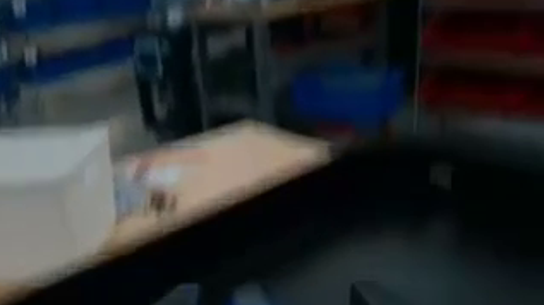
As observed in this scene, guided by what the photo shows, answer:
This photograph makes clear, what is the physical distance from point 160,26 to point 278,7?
84.7 cm

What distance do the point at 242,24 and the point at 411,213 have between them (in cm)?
325.8

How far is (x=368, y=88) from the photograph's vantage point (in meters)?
3.213

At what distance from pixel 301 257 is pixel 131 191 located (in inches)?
44.65

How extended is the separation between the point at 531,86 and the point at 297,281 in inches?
130.76

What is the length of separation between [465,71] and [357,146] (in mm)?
3320

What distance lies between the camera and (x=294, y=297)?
274 mm

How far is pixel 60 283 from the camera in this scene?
9.13 inches

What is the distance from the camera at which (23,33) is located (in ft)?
15.054

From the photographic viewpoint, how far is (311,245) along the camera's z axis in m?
0.320

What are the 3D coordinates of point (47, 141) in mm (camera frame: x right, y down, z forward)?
(-474, -24, 1138)

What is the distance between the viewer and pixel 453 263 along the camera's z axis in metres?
0.293

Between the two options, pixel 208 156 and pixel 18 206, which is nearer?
pixel 18 206

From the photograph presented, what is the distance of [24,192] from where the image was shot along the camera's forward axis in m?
0.914

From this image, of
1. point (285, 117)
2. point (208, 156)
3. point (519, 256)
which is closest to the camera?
point (519, 256)

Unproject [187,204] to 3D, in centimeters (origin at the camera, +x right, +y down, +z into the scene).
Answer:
(-19.8, 12.3, 127.8)

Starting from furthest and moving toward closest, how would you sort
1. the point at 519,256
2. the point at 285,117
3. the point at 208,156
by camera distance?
the point at 285,117, the point at 208,156, the point at 519,256

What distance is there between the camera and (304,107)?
3390mm

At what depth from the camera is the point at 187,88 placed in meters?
3.731

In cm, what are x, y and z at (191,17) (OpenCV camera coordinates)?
(-50.9, -82.3, 350.0)

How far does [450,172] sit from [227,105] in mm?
3323
